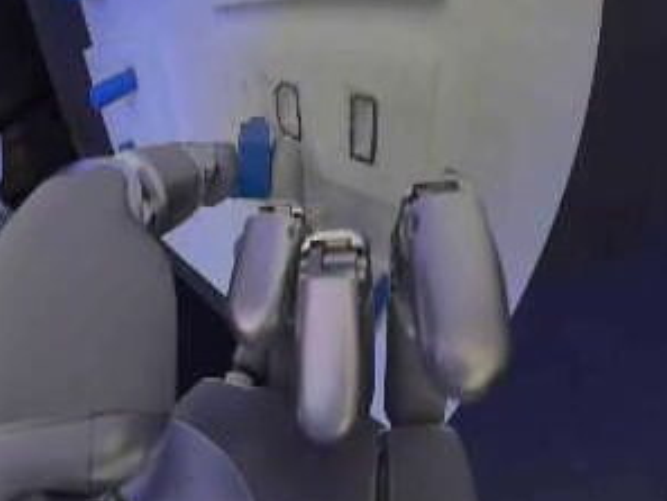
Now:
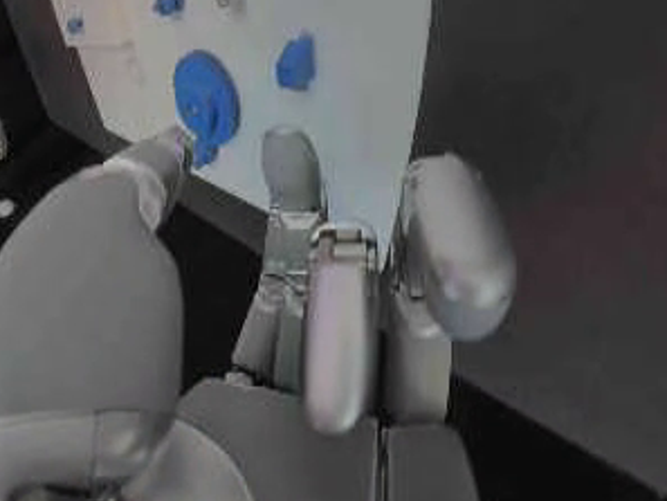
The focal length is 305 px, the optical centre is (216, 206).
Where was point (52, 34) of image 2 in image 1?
[100, 130]
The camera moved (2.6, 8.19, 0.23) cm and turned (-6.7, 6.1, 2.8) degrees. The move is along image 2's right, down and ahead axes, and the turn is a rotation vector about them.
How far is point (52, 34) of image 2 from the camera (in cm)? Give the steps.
Same point in image 1: (100, 130)
Lens distortion: too large to triangulate
Depth ≈ 40.9 cm
